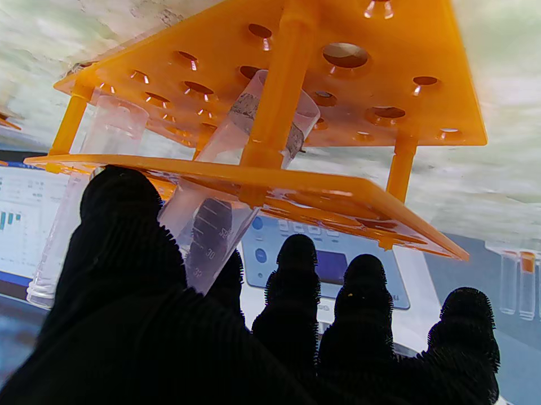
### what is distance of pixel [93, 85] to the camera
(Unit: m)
~0.16 m

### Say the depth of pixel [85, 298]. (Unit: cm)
~6 cm

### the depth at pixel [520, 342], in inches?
~22 in

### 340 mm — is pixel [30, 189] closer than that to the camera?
no

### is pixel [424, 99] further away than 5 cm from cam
yes

